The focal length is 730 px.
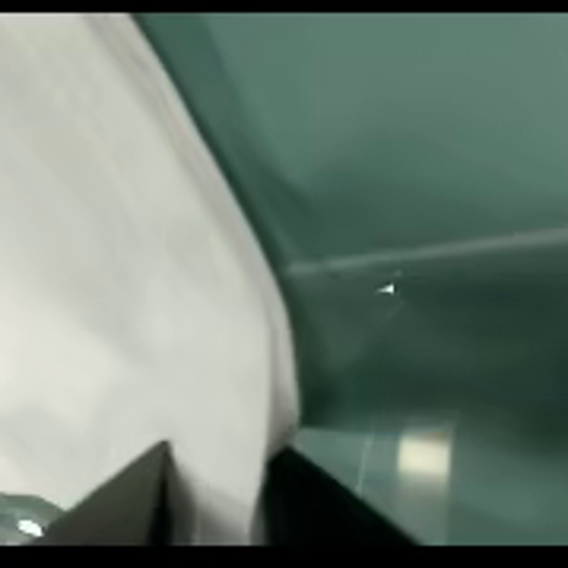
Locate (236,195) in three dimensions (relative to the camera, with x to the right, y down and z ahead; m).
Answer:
(-0.009, -0.016, 0.130)

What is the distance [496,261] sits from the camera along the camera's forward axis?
0.123 metres

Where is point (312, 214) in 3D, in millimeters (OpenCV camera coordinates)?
(5, -13, 133)

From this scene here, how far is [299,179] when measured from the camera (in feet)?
0.424

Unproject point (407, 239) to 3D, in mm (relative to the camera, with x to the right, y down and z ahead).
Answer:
(21, -8, 128)

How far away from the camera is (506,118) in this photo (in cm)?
10.6

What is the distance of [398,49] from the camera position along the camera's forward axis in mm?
106

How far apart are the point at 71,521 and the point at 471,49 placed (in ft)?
0.344

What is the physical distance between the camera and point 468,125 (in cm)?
10.9

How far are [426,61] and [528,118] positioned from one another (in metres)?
0.016

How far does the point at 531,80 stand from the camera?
10.1 cm

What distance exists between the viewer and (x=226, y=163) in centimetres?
12.7

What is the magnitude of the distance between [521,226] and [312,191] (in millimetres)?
35

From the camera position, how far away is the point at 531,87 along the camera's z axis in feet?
0.334

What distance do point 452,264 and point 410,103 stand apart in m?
0.028

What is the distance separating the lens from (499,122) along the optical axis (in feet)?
0.350
